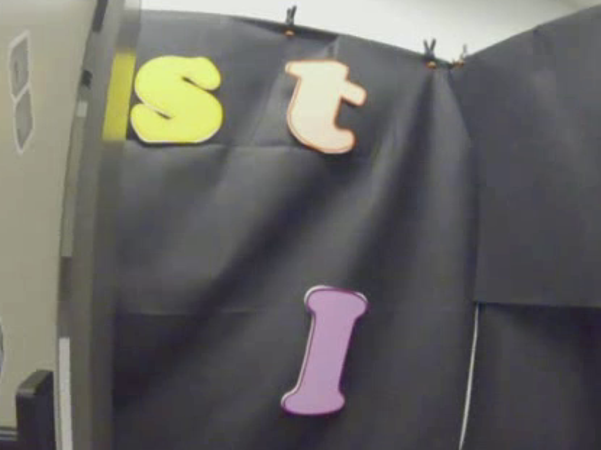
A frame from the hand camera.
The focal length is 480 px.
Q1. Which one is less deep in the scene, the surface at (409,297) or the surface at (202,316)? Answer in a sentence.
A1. The surface at (202,316) sits closer.

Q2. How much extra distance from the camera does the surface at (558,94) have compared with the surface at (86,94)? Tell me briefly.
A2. 22.0 inches farther.

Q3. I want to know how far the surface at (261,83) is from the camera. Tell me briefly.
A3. About 40.6 inches from the camera.

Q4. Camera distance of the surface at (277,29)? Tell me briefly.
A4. Maybe 42.8 inches.

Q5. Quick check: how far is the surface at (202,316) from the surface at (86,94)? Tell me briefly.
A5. 24.2 inches or so.

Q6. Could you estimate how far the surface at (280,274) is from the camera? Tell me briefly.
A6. 36.5 inches.

